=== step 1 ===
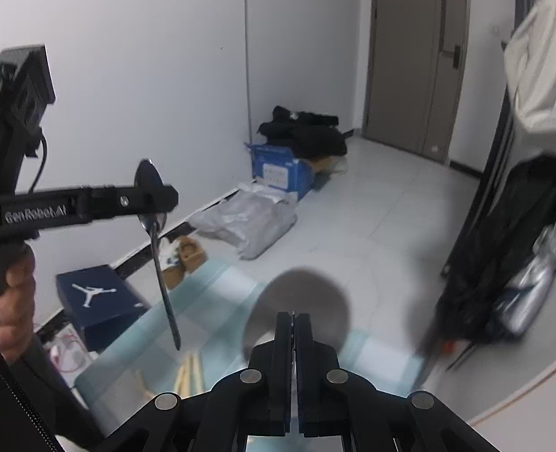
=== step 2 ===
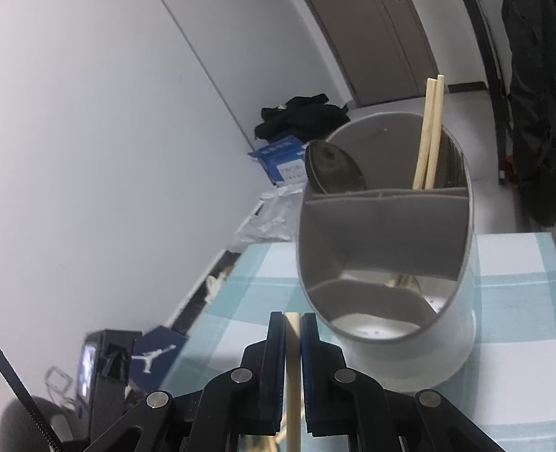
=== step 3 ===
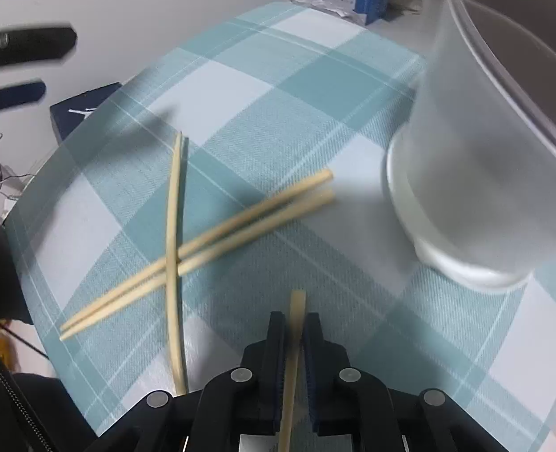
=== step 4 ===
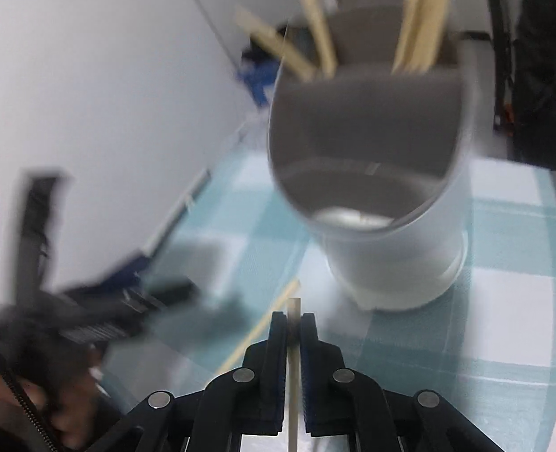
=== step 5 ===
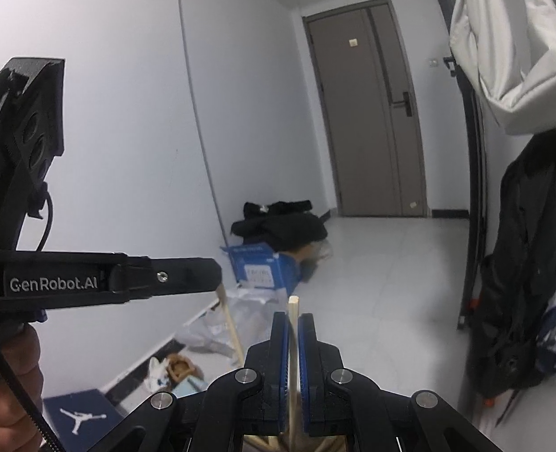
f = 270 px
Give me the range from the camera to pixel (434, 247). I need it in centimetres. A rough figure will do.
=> 158
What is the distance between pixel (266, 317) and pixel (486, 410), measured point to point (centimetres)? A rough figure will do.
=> 89
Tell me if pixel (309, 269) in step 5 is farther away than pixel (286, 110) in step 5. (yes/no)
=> No.
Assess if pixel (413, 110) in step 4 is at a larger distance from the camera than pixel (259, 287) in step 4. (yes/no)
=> No.
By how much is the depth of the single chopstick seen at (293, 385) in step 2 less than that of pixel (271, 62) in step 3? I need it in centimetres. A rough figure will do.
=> 8
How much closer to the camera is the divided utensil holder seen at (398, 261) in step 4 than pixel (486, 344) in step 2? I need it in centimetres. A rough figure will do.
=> 3
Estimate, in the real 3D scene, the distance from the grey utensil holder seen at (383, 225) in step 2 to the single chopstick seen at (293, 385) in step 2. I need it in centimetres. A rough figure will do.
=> 10
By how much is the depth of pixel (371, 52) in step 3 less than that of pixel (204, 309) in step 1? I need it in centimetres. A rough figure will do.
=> 26
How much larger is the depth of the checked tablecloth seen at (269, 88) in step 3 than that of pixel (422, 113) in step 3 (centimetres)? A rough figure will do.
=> 9
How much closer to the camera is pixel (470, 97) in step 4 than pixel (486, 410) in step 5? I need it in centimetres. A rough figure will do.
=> 39
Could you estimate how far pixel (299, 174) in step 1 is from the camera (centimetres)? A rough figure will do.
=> 144
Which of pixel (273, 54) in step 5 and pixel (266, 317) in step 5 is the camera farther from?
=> pixel (273, 54) in step 5
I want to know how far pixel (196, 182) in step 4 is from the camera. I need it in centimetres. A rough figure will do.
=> 114
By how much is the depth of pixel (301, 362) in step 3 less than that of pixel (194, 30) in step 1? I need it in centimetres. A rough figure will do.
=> 79
